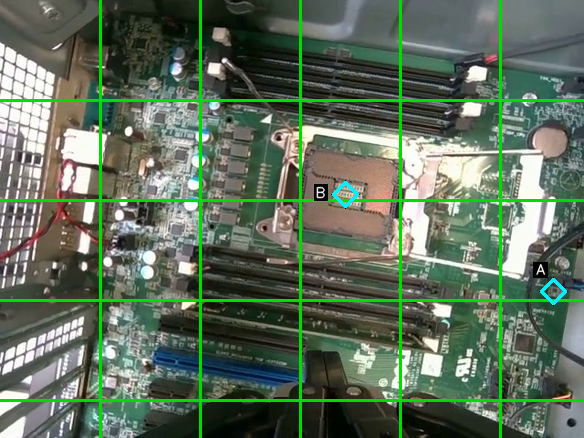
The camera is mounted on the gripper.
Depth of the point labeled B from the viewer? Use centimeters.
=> roughly 22.1 cm
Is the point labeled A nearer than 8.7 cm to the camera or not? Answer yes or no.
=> no
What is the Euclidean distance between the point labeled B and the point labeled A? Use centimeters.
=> roughly 14.1 cm
